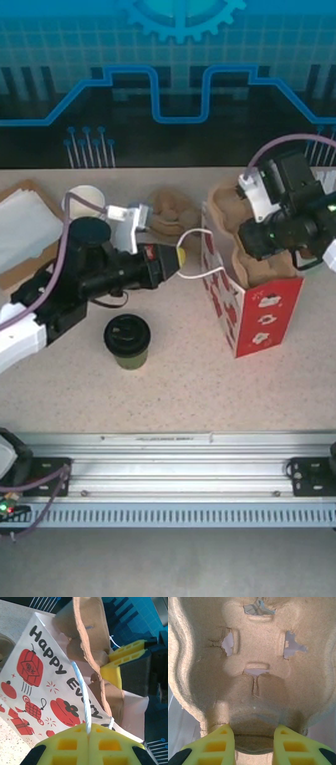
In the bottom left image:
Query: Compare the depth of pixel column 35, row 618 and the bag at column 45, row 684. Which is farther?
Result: The bag at column 45, row 684 is further.
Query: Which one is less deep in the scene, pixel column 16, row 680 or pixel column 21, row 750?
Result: That would be pixel column 16, row 680.
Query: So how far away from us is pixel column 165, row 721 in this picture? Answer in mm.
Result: About 622 millimeters.
